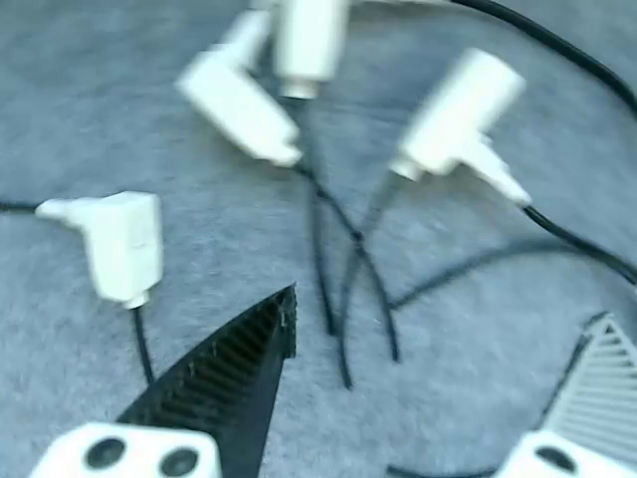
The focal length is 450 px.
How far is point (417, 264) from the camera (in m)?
0.224
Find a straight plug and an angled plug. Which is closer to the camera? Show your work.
Straight plug: at (455, 112), depth: about 17.7 cm
Angled plug: at (123, 243), depth: about 20.5 cm
Compare the depths: 17.7 < 20.5
Answer: straight plug
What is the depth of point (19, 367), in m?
0.266
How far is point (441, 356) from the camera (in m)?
0.238
